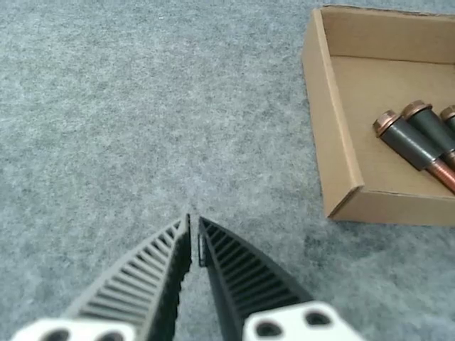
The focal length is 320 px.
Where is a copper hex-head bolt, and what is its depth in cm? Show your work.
Position in the image: (391, 127)
Opposite edges: (410, 162), (428, 140)
Span in pixels = sqrt((428 - 410)**2 + (162 - 140)**2) = 28 px
Actual span ~ 1.8 cm
Distance = focal length * actual span / span in pixels = 320 * 1.8 / 28 = 20.6 cm
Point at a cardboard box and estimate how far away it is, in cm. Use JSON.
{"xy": [372, 60], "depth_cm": 27.6}
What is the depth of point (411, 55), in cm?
27.1
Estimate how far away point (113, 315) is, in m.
0.080
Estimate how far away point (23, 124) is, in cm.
21.4
